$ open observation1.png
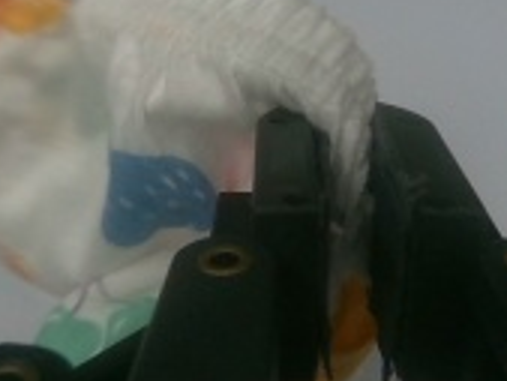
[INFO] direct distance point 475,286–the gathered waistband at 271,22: 0.055 m.
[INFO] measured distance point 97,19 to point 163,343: 0.079 m.
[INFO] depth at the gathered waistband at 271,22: 0.107 m.
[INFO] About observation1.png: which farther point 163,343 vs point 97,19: Point 97,19.
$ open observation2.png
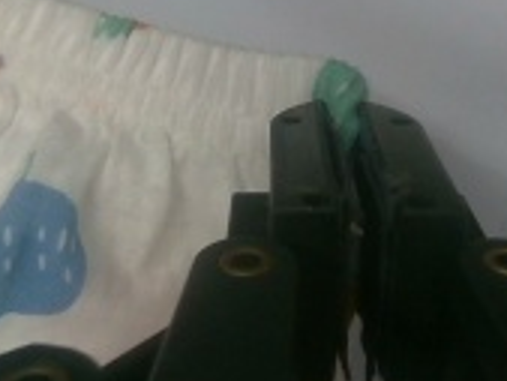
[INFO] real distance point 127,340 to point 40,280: 0.017 m.
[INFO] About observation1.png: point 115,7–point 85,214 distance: 0.046 m.
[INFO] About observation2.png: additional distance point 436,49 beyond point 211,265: 0.073 m.
